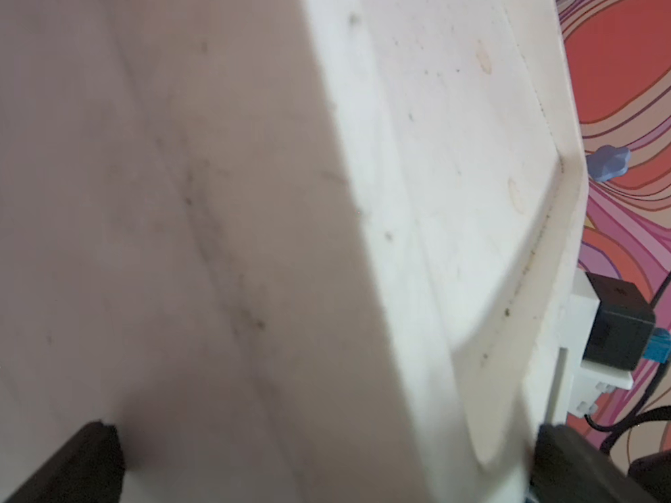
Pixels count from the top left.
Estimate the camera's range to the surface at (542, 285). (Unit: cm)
Approximately 14.6cm.
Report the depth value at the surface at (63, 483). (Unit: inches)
Approximately 3.3in.
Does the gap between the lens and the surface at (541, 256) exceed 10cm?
Yes.
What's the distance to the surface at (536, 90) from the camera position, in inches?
Approximately 10.0in.
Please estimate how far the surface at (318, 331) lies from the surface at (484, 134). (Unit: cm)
Approximately 12.0cm.
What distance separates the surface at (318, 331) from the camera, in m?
Approximately 0.063m.
